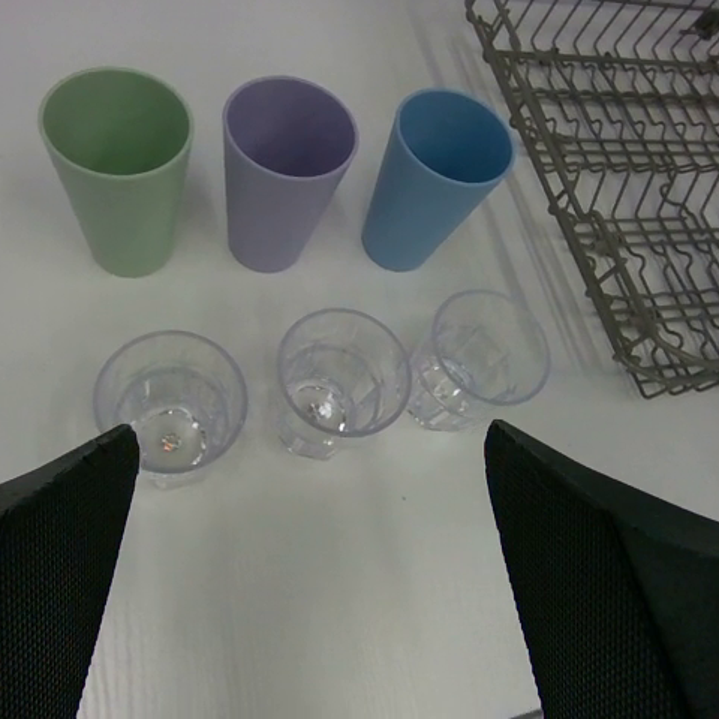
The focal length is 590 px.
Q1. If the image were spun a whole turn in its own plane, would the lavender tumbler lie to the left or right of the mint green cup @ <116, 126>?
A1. right

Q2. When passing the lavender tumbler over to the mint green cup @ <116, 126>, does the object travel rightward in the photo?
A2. no

